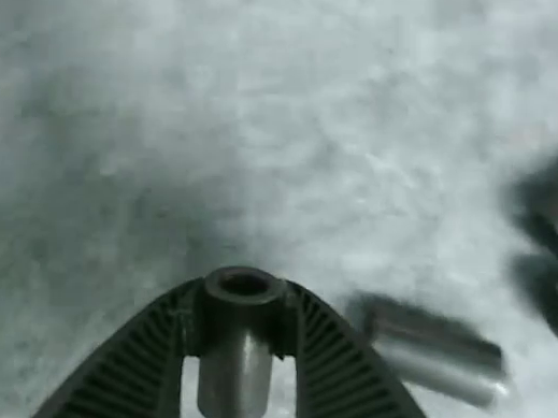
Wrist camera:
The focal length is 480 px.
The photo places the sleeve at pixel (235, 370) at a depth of 11 cm.
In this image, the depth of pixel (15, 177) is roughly 15 cm.
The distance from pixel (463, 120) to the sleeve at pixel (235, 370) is 9 cm.
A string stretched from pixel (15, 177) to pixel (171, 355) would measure 9 cm.
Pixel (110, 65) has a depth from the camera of 14 cm.
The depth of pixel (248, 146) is 14 cm.
